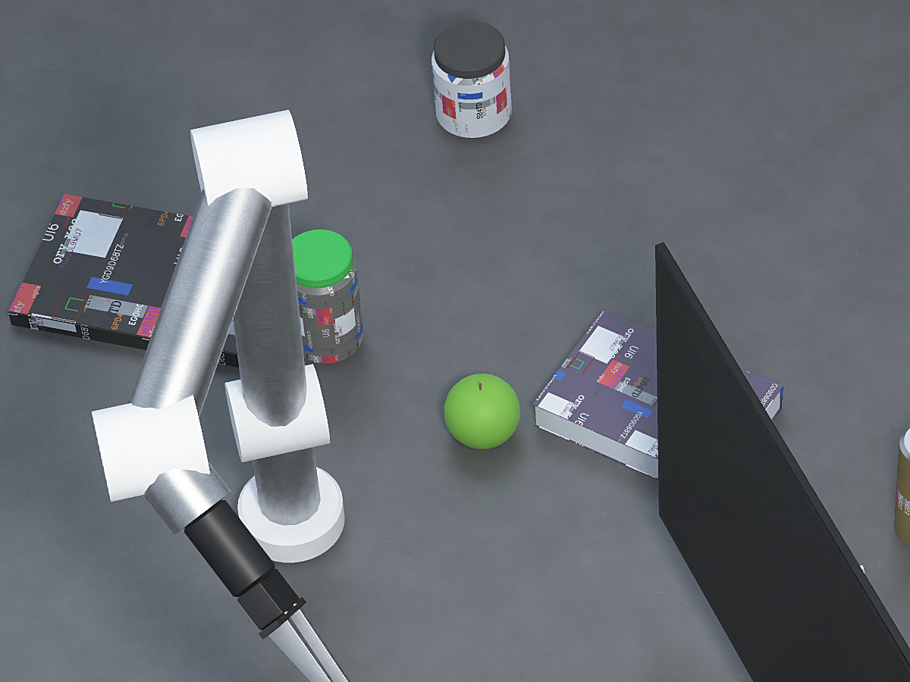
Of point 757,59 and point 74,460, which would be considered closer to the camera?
point 74,460

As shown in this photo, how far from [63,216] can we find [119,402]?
24.8 centimetres

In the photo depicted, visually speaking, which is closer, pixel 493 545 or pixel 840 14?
pixel 493 545

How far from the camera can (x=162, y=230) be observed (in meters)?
3.713

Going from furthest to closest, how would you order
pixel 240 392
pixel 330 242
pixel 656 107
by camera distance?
1. pixel 656 107
2. pixel 330 242
3. pixel 240 392

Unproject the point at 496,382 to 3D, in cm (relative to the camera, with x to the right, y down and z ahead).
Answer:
(4.0, 4.0, 350.1)

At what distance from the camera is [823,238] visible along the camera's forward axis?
3687mm

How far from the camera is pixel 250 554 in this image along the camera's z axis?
294.1 centimetres

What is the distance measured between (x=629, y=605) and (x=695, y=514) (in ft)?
0.704

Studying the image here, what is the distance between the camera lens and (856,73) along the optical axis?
3.836 metres

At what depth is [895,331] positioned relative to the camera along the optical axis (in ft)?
11.813

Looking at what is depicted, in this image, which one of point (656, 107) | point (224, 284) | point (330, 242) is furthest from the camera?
point (656, 107)

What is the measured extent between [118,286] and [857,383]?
29.80 inches

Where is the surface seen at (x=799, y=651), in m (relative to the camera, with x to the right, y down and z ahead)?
(0.291, 0.262, 3.033)

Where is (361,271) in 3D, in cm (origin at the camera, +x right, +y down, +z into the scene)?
(-9.6, -7.1, 369.0)

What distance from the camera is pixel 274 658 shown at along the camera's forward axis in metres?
3.380

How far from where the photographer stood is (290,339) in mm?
3205

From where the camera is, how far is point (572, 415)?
350.9cm

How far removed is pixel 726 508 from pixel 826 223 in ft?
2.195

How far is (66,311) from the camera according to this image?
3.647 metres

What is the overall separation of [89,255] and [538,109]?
50.9 centimetres

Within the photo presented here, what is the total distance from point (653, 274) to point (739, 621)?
578mm

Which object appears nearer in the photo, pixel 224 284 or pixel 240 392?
pixel 224 284
